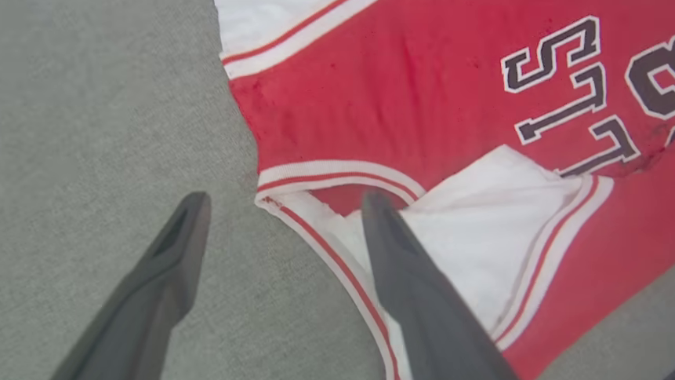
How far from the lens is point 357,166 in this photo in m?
0.227

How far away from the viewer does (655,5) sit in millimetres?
259

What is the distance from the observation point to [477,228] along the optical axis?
0.220 metres

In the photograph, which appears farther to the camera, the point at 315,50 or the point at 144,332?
the point at 315,50

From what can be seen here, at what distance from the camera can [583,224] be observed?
0.732 ft

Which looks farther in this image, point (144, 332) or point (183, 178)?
point (183, 178)

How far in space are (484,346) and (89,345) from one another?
6.5 cm

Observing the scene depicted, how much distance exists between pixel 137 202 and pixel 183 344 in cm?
8.6

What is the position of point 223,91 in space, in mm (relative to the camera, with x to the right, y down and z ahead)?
(-71, -63, 237)

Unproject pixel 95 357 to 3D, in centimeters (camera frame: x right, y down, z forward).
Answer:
(-3.9, 2.7, 6.0)

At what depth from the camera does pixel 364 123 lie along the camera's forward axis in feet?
0.763

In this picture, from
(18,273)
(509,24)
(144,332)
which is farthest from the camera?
(509,24)

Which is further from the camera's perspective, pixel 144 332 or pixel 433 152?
pixel 433 152

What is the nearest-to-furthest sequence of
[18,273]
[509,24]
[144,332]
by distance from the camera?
[144,332], [18,273], [509,24]

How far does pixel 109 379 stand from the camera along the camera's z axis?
0.058 meters

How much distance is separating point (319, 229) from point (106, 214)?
0.420 feet

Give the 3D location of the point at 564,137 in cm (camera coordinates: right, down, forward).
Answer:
(13.7, -3.2, 24.2)

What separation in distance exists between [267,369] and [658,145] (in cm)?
27.1

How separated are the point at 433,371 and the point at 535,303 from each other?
187mm

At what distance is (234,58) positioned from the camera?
22.9cm

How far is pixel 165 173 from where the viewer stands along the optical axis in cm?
22.5

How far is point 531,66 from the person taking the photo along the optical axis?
24.6cm

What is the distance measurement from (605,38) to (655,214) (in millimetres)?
114
